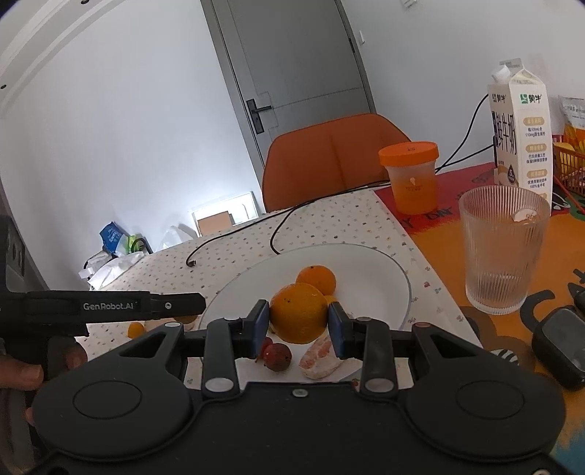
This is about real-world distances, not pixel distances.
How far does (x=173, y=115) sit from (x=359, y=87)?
1.241 meters

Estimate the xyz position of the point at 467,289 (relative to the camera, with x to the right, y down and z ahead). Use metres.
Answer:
(0.164, 0.048, 0.230)

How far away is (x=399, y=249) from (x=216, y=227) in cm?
165.9

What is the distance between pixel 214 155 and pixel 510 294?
179.6 cm

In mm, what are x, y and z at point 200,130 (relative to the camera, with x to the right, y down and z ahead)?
(-663, -731, 1610)

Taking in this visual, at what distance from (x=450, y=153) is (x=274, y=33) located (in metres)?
1.307

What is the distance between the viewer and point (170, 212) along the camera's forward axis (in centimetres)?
182.2

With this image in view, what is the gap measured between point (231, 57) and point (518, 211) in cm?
178.6

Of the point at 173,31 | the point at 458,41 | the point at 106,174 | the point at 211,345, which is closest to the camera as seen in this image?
the point at 211,345

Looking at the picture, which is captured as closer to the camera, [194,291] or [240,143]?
[194,291]

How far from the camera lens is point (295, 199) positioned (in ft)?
2.506

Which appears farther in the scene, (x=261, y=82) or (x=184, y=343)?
(x=261, y=82)

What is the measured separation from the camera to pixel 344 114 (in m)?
1.625

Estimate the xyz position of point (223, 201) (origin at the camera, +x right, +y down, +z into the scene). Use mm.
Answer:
(-528, -268, 1807)

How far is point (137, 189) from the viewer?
5.670 ft

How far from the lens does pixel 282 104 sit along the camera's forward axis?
5.165 ft

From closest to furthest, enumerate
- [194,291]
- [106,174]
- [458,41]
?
[194,291] < [458,41] < [106,174]

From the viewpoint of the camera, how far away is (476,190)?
0.214 metres

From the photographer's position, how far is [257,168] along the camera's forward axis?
5.687 ft

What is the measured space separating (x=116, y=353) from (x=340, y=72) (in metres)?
1.852

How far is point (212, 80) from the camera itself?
4.842ft

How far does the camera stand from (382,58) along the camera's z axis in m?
1.174

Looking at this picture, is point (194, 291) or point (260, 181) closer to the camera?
point (194, 291)
